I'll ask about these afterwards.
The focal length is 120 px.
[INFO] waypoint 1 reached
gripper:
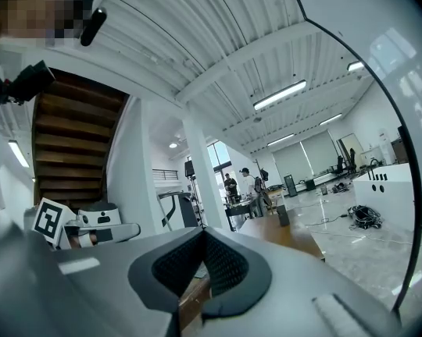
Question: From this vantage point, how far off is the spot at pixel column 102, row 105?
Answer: Approx. 1.19 metres.

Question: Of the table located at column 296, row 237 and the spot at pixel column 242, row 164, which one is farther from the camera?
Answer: The spot at pixel column 242, row 164.

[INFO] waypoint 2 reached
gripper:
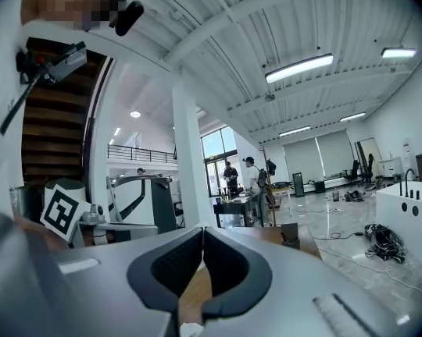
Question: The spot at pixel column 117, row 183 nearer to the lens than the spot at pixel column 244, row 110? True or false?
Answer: True.

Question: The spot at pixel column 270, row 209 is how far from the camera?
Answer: Approx. 3.63 metres.

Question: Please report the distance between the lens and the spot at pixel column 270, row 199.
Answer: Approx. 2.44 metres.

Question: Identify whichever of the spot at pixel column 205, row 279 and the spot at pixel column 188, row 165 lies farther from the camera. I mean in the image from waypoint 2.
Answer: The spot at pixel column 188, row 165.

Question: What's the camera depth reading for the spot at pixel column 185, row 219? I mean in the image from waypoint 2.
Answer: Approx. 1.25 metres.

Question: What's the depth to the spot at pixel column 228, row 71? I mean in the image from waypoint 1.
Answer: Approx. 1.39 metres.

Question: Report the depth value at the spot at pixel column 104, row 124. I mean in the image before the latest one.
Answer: Approx. 1.38 metres.

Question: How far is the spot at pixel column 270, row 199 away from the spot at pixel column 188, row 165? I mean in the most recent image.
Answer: Approx. 2.09 metres.

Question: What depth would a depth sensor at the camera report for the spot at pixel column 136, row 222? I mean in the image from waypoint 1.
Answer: Approx. 1.19 metres.

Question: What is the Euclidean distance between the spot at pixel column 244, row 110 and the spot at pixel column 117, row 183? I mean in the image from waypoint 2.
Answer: Approx. 2.81 metres.

